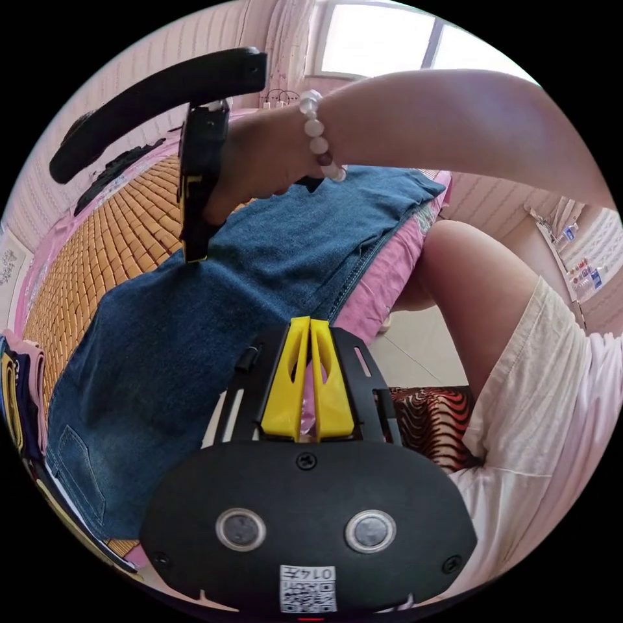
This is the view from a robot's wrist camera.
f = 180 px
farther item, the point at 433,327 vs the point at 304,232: the point at 433,327
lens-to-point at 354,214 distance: 31 centimetres
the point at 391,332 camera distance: 99 centimetres
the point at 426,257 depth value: 36 centimetres
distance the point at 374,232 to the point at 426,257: 17 centimetres
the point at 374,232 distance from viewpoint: 29 centimetres
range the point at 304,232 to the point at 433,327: 115 centimetres
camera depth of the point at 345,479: 4 centimetres
